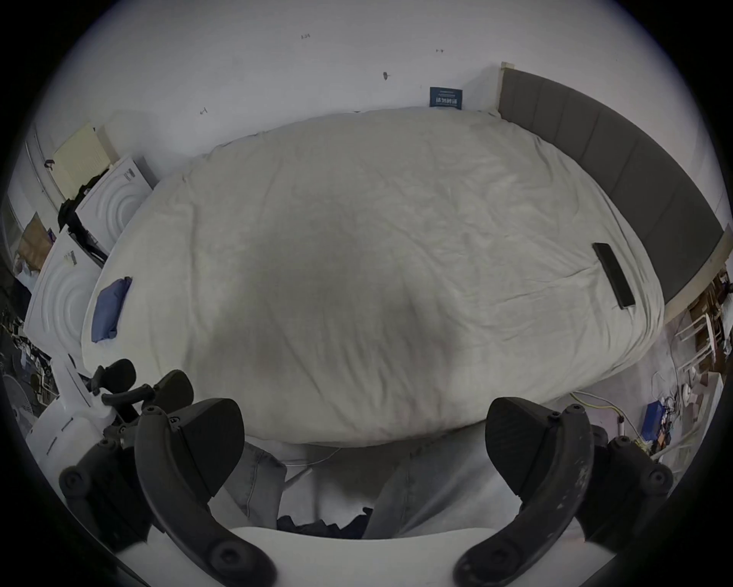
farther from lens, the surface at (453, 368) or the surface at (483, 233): the surface at (483, 233)
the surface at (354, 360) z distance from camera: 245 millimetres
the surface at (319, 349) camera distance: 254 millimetres
